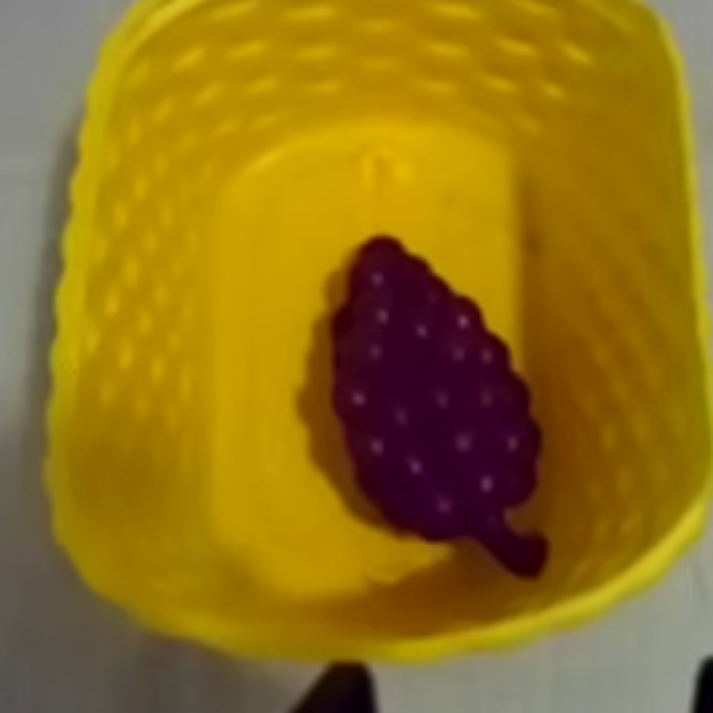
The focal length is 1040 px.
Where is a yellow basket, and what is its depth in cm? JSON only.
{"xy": [422, 92], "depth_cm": 40.1}
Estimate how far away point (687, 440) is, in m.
0.30
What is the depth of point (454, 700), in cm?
38.3
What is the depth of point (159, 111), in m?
0.34
